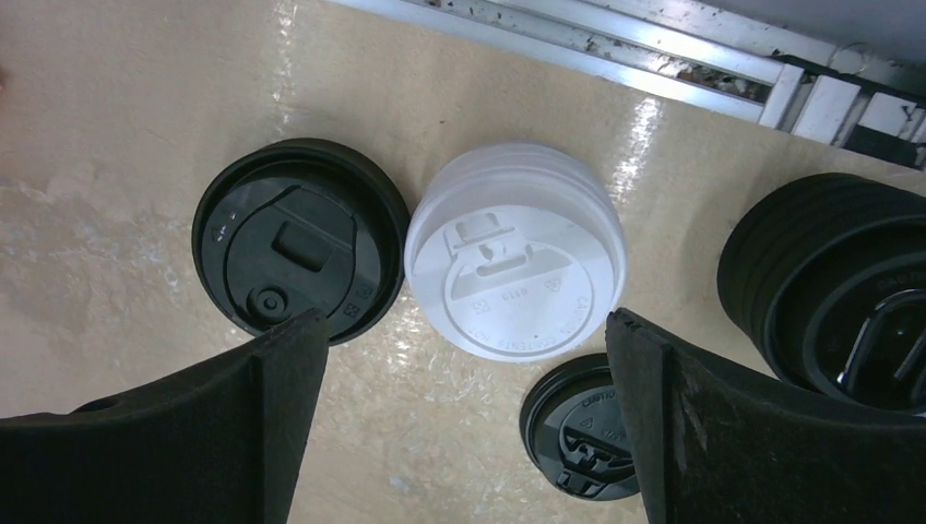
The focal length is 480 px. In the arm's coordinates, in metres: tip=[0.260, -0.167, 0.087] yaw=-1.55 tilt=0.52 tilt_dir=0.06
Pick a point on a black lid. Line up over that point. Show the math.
Black lid: pixel (300, 223)
Spot straight below the gripper: (469, 276)
Offset right in the image: about -0.066 m
Offset up in the image: about 0.018 m
Image right, in the arm's axes = (cos(yaw), sin(yaw)) = (cos(-1.55), sin(-1.55)) = (0.021, -1.000)
Image up, in the arm's axes = (-sin(yaw), cos(yaw)) = (1.000, 0.021)
Move = offset right * image right + offset up * image up = -0.066 * (0.021, -1.000) + 0.018 * (1.000, 0.021) = (0.017, 0.066) m
Goal = tip + move = (0.260, -0.167) + (0.017, 0.066) = (0.277, -0.101) m
Distance to move = sqrt(0.017^2 + 0.066^2) = 0.068 m
Lined up to begin with (within 0.02 m)? 0.068 >= 0.02, so no
